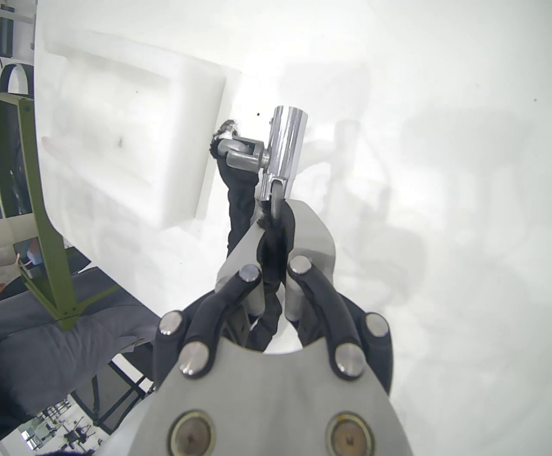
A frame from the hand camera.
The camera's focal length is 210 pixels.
> Can you tell me whether pixel [106, 292] or pixel [439, 249] is closer to the camera? Answer in a sentence.
Pixel [439, 249] is closer to the camera.
> Quick sanity check: pixel [436, 145] more than 4 inches out from the camera? Answer yes or no.
Yes.
> How far is pixel [436, 145] to pixel [327, 206]? I need it in inches. Round it. Tell me briefly.
Best guess: 4 inches.
> the depth at pixel [51, 306]? I need it in inches. Round it. Answer in a sentence.
I'd say 24 inches.
> Depth estimate for pixel [322, 157], please. I need it in inches. Round it. Answer in a sentence.
That's 7 inches.
> Assess if pixel [218, 250] is at a larger distance from the camera than pixel [327, 206]. Answer yes or no.
Yes.
> how far is it pixel [322, 157] to pixel [439, 249]
I need it in inches. Round it. Answer in a sentence.
My estimate is 5 inches.
